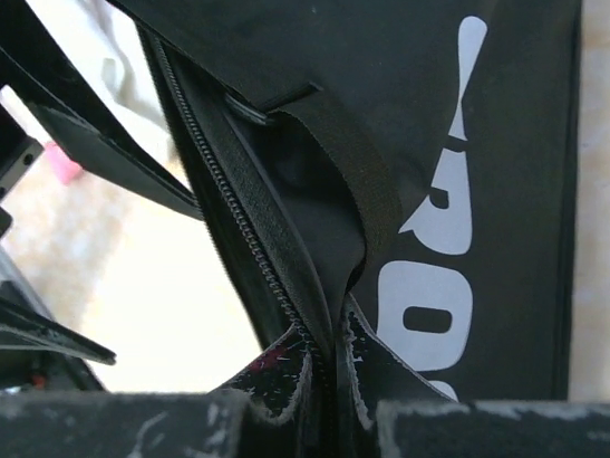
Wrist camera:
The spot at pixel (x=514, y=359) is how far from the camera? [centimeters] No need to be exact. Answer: 23 cm
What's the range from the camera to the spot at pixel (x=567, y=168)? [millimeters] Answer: 249 mm
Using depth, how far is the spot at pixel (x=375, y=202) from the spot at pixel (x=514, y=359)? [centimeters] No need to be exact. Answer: 14 cm
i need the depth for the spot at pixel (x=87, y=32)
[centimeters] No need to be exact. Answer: 43 cm
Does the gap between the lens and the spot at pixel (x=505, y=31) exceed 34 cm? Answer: no
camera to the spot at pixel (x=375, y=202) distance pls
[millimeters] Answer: 134 mm
